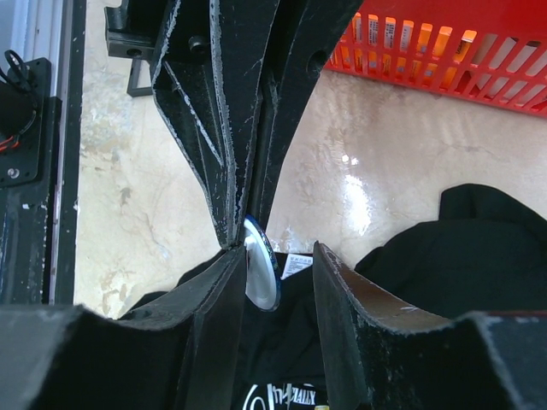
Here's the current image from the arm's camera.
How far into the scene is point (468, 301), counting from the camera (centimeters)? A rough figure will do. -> About 28 centimeters.
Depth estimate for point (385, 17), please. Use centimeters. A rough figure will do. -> Approximately 28 centimeters.
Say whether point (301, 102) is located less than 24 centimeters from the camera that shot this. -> yes
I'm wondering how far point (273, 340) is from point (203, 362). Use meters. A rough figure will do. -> Estimated: 0.23 meters.
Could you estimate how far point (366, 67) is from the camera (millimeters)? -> It's 354 millimeters away.
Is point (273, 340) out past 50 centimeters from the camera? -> no
